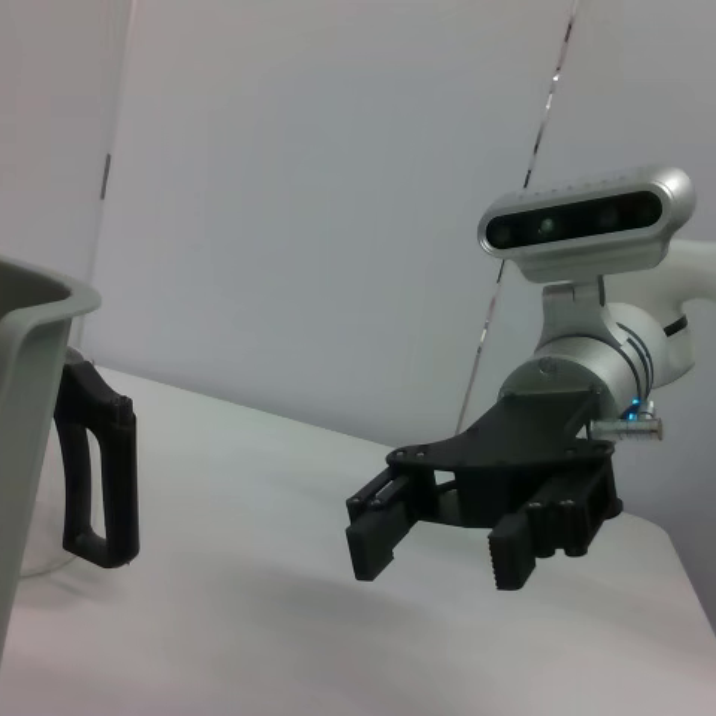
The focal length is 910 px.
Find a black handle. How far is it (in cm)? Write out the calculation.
Pixel: (87, 406)
Edge pixels: (91, 364), (104, 567)
Apparent span = √((104 - 91)² + (567 - 364)²) = 203 px
Actual span ≈ 10.8 cm
Distance = focal length × actual span / apparent span = 910 × 10.8 / 203 = 48.4 cm
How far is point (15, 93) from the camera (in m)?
0.692
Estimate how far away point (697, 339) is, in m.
0.817
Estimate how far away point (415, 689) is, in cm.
47.4
